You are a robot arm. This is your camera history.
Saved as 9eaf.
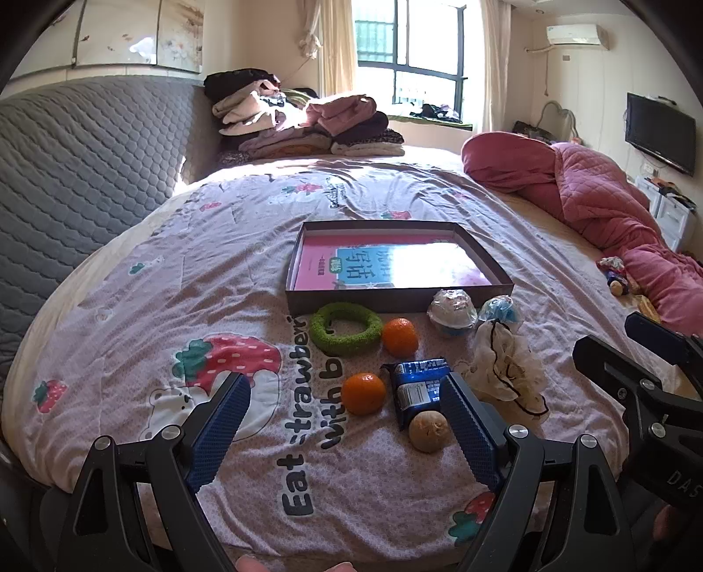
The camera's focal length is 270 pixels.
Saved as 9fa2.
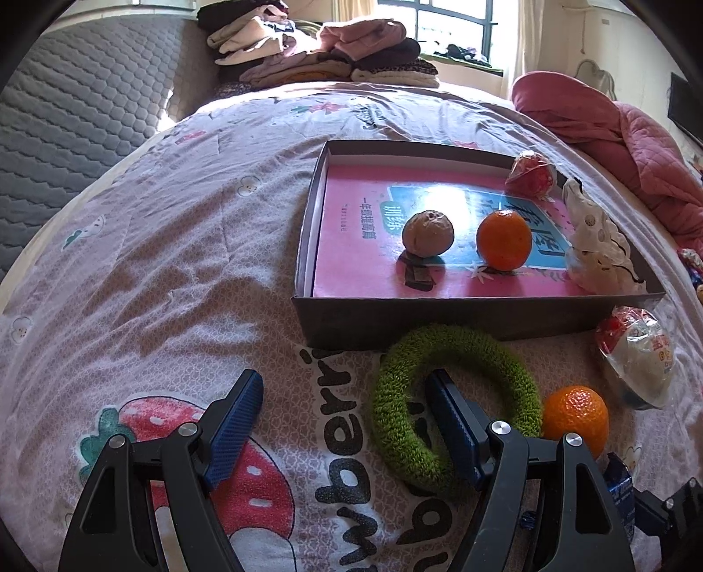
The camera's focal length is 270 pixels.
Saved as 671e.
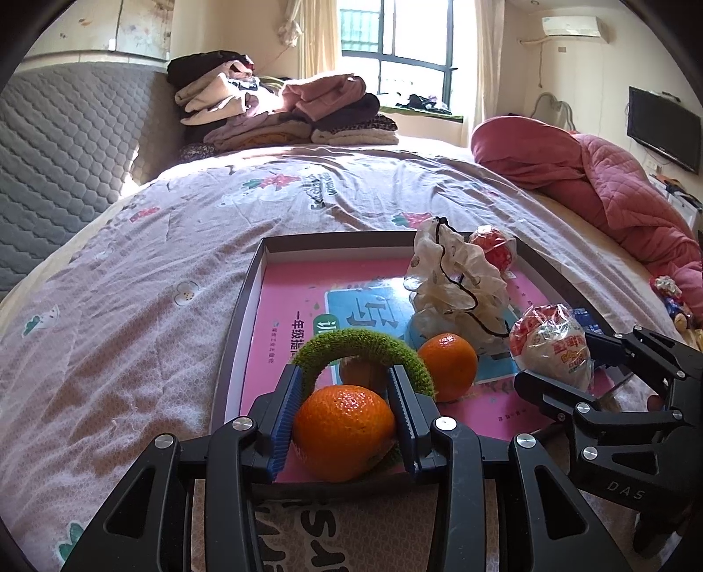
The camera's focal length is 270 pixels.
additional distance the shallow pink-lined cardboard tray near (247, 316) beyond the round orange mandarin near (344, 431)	4 inches
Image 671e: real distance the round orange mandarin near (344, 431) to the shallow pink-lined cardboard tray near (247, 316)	5 inches
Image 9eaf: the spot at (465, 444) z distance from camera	3 inches
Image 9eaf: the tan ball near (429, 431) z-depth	7 inches
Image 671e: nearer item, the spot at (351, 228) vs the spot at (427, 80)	The spot at (351, 228)
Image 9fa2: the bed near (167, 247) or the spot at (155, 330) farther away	The bed near (167, 247)
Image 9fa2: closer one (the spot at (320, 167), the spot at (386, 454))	The spot at (386, 454)
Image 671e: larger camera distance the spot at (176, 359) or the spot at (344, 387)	The spot at (176, 359)
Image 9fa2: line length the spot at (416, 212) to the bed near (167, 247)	8 inches
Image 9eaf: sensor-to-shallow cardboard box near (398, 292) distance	12 inches
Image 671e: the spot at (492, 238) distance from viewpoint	9 inches
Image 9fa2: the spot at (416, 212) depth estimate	8 inches
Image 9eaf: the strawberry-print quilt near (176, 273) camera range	15 inches
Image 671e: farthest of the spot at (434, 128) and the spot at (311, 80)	The spot at (434, 128)
